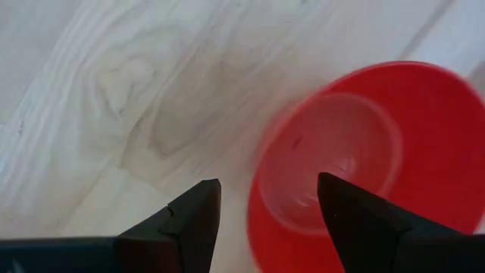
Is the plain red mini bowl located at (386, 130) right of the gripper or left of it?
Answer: right
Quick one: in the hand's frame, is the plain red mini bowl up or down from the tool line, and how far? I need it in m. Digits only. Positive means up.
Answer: +0.014
